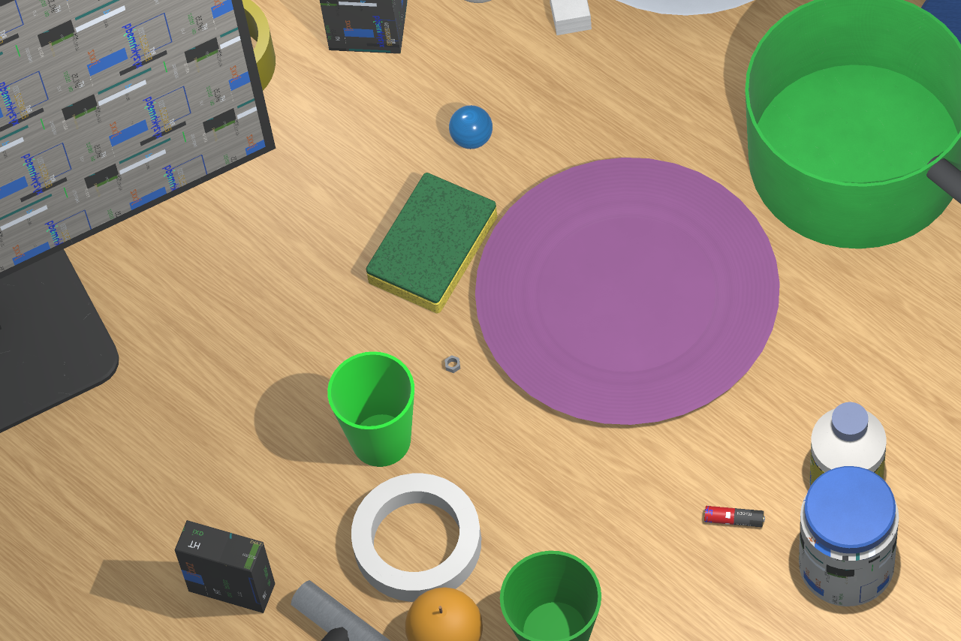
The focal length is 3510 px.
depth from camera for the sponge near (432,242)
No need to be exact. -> Approx. 3.1 metres
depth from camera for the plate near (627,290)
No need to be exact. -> Approx. 3.1 metres
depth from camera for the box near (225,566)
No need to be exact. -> Approx. 2.9 metres
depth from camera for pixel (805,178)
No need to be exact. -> Approx. 3.0 metres
